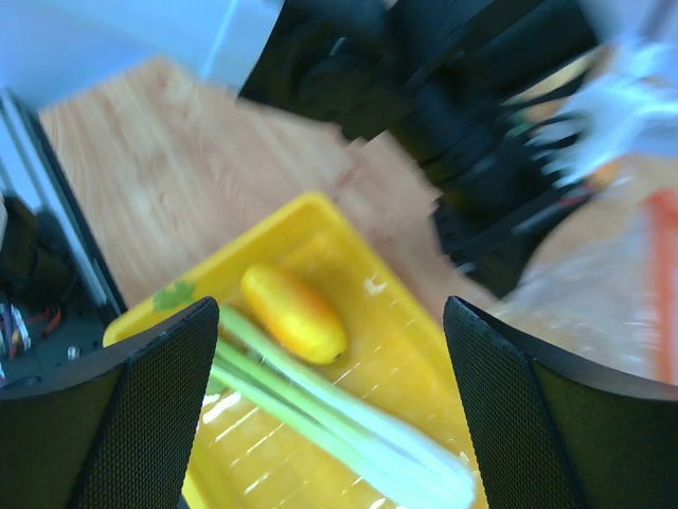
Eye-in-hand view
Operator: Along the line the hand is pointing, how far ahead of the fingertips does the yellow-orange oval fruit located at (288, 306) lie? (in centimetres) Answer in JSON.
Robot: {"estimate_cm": 13.2}
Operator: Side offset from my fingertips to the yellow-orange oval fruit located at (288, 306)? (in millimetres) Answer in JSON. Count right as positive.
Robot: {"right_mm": -42}
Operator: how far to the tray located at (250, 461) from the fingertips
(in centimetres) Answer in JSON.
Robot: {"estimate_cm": 29.4}
